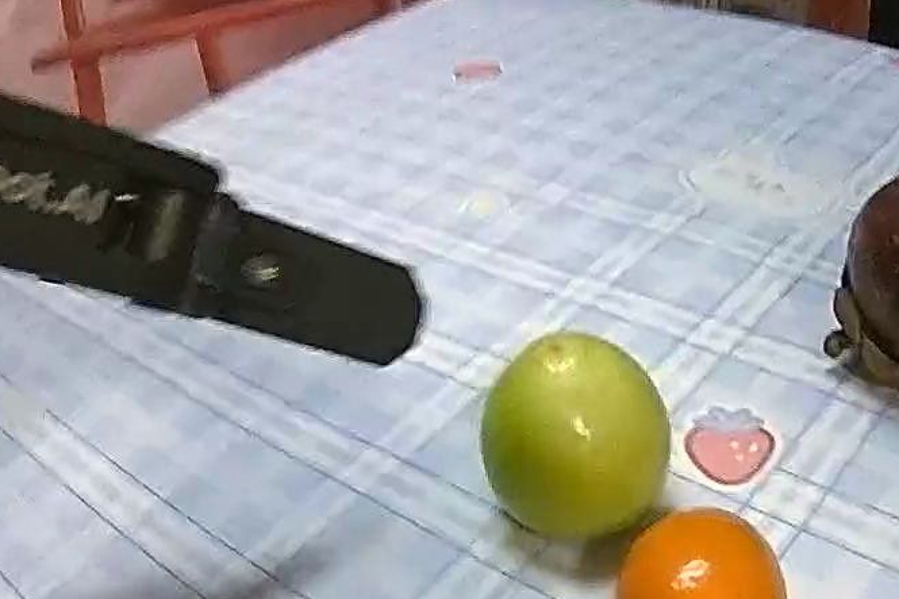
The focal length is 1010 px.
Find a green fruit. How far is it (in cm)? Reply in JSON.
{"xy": [576, 430], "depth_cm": 22.7}
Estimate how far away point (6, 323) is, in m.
0.354
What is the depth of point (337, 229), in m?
0.377
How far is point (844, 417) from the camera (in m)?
0.274
